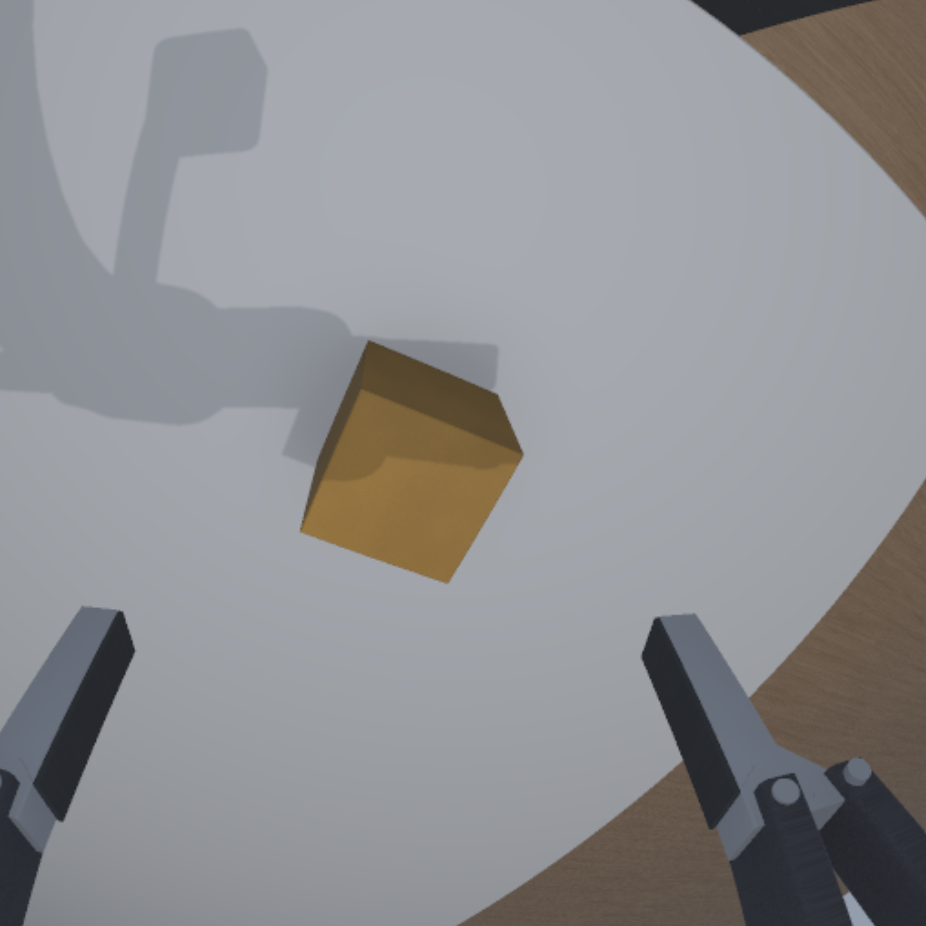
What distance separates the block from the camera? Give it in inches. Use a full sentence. The camera's distance to the block comes out to 7.1 inches.
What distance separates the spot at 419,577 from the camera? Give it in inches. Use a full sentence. The camera's distance to the spot at 419,577 comes out to 10.3 inches.
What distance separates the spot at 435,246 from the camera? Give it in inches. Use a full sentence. The camera's distance to the spot at 435,246 comes out to 7.9 inches.
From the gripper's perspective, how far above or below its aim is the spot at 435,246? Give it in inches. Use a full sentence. In the tool frame, the up-or-down offset from the tool line to the spot at 435,246 is 2.1 inches up.
